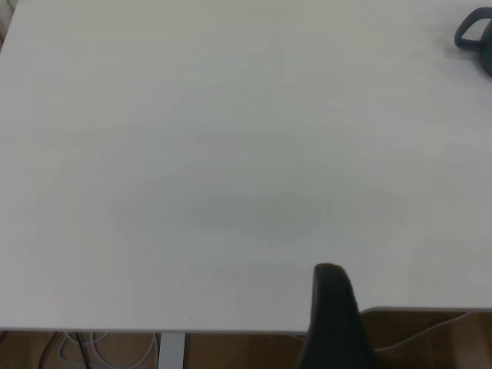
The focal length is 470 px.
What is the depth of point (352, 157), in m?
0.526
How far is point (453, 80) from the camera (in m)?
0.571
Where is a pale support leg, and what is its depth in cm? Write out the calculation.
Position in the image: (171, 355)
Edges: (160, 350), (184, 351)
Apparent span = sqrt((184 - 160)^2 + (351 - 350)^2) = 24 px
Physical span: about 6.2 cm
Depth = focal length * physical span / apparent span = 470 * 6.2 / 24 = 121.4 cm
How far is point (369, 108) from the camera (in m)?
0.555
